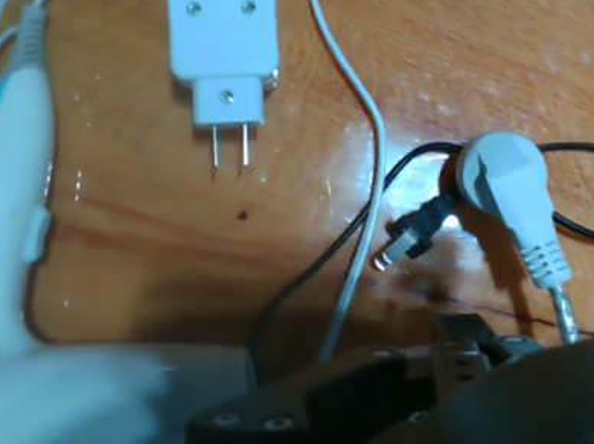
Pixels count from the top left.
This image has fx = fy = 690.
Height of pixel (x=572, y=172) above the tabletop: 0 cm
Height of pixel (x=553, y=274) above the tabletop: 5 cm
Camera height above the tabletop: 32 cm
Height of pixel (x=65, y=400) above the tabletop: 6 cm
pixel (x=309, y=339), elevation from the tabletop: 0 cm
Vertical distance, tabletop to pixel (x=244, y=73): 5 cm
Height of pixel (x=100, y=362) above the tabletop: 5 cm
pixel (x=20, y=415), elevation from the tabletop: 7 cm
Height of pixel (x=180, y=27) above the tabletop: 5 cm
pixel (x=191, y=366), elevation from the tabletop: 5 cm
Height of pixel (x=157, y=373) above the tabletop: 5 cm
